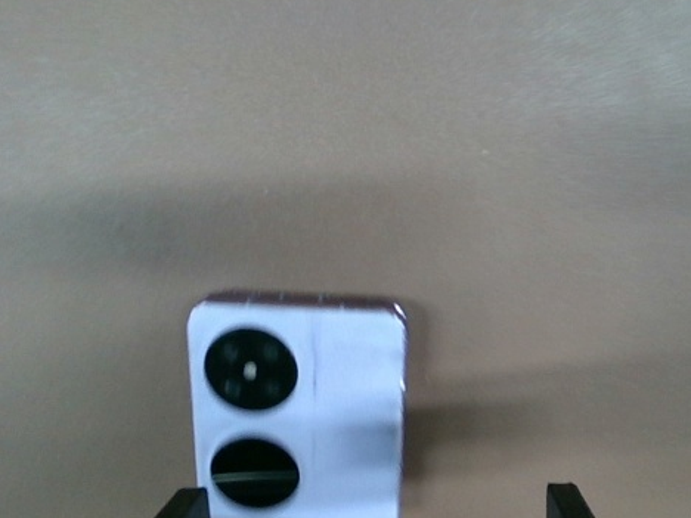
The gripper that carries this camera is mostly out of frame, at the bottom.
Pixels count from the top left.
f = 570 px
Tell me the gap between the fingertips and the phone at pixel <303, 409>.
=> The fingertips are 3.9 cm from the phone at pixel <303, 409>.
